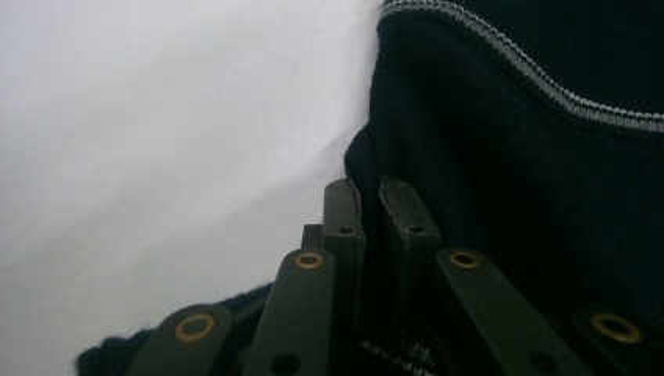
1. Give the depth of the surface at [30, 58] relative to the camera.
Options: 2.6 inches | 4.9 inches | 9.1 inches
4.9 inches
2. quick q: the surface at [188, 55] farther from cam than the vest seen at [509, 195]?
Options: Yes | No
Yes
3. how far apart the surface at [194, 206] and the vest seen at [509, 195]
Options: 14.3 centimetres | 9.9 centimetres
9.9 centimetres
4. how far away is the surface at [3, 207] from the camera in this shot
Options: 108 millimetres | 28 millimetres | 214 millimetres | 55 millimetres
108 millimetres
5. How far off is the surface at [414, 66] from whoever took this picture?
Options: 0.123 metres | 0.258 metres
0.123 metres
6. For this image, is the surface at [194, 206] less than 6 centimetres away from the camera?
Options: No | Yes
No
